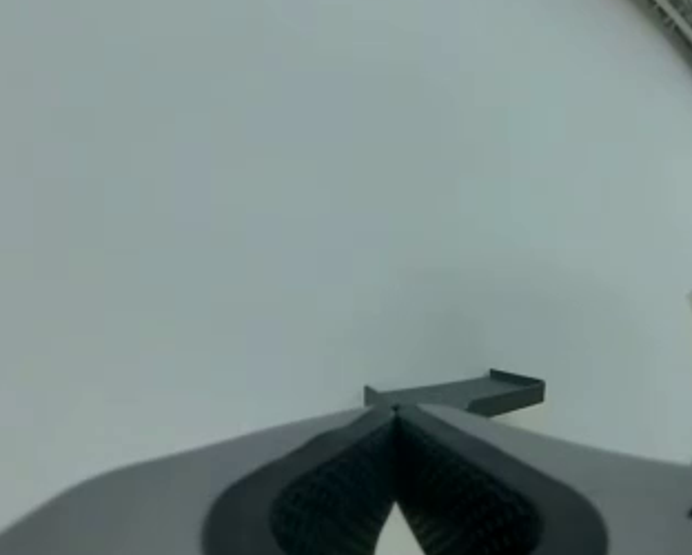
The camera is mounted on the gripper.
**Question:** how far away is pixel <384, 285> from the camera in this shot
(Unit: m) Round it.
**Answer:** About 0.35 m

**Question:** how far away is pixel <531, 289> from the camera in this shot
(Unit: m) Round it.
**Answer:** About 0.42 m

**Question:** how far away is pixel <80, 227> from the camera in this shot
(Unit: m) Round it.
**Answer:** About 0.26 m

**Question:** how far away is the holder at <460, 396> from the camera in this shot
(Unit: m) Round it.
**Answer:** About 0.32 m

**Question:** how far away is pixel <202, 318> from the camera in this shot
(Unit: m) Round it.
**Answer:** About 0.29 m

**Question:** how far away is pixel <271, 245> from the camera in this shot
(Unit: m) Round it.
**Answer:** About 0.31 m

